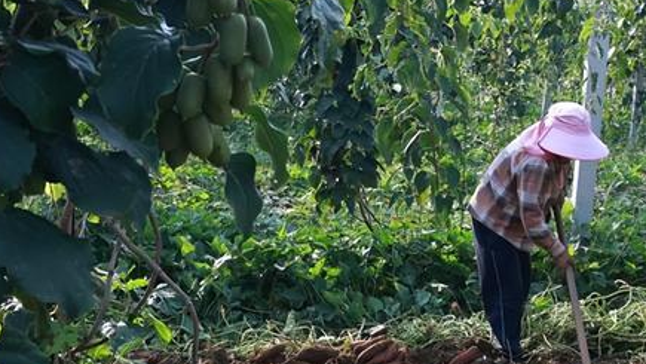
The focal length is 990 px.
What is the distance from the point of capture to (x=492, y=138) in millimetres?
10230

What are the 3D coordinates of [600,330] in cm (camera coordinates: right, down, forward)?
(132, 70, 467)

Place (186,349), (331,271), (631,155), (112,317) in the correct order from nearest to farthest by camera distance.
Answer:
(112,317) < (186,349) < (331,271) < (631,155)

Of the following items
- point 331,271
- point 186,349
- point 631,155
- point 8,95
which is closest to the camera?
point 8,95

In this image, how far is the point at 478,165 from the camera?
370 inches

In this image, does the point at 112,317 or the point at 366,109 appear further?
the point at 366,109

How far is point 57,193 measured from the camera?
2001 millimetres

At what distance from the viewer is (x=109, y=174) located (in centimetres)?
114

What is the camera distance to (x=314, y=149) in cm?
533

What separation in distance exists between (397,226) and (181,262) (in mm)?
1353

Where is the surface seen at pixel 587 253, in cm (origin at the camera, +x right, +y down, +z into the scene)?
(151, 41, 562)

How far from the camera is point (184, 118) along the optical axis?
4.11 ft

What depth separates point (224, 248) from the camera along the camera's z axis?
17.6 ft

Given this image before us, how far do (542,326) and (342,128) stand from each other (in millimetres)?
1383

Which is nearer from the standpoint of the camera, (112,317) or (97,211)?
(97,211)

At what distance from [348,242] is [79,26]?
3665mm

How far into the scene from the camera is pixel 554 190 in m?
4.19

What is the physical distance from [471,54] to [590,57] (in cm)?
432

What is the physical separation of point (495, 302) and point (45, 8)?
3.49m

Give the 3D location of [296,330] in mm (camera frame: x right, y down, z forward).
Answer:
(-124, 690, 4603)

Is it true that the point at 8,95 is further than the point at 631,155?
No

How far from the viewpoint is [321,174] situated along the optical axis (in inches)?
203

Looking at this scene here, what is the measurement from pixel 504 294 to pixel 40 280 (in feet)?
11.7
